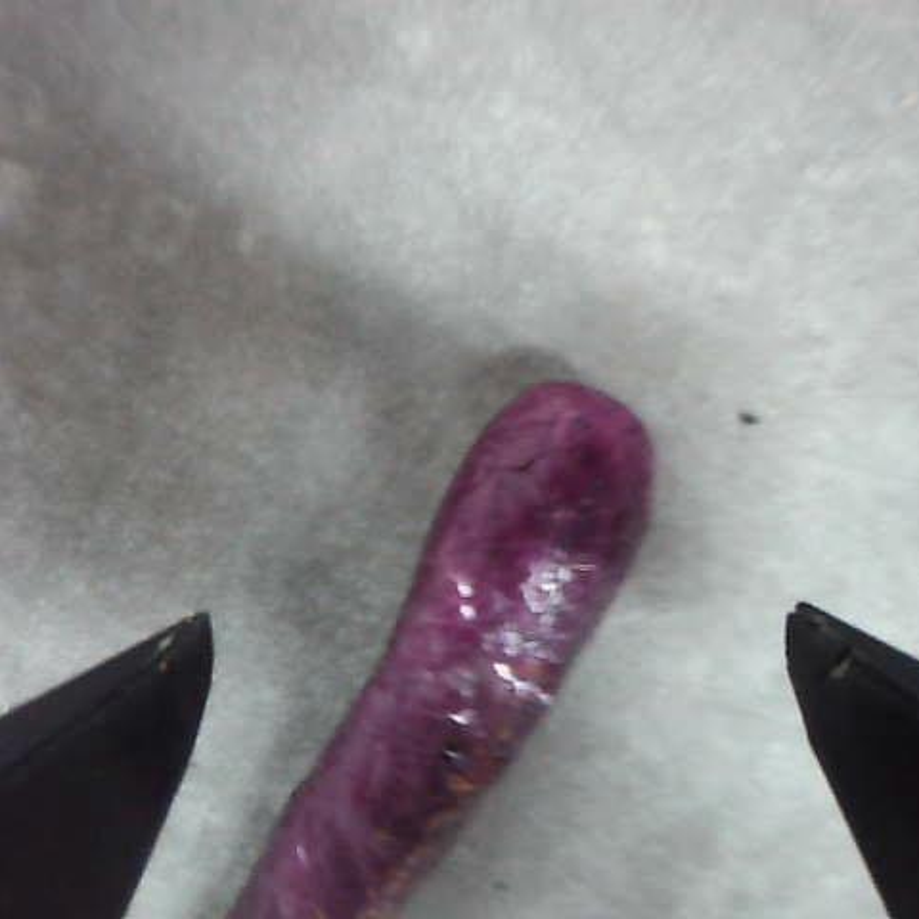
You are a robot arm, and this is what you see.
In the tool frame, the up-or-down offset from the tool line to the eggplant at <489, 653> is 1.8 cm down.
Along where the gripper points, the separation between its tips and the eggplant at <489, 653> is 2.3 cm.
